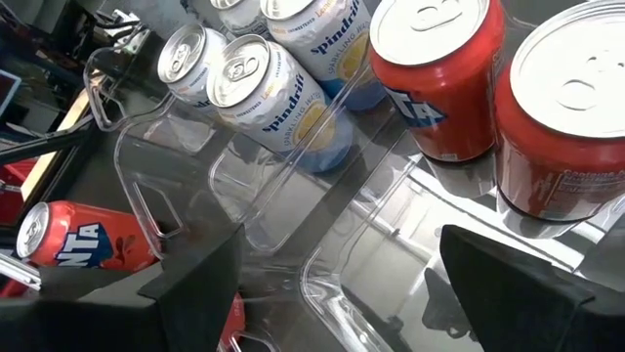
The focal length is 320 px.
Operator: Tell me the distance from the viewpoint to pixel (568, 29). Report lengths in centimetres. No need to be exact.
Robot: Depth: 12 centimetres.
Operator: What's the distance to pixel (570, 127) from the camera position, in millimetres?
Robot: Looks like 108 millimetres.
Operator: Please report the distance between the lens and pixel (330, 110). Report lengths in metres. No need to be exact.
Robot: Close to 0.22 metres.
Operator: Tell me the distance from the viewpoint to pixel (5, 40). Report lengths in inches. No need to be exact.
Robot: 82 inches.
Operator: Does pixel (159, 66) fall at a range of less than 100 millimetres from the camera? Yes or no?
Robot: No.
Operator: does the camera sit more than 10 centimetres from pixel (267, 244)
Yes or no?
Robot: Yes.
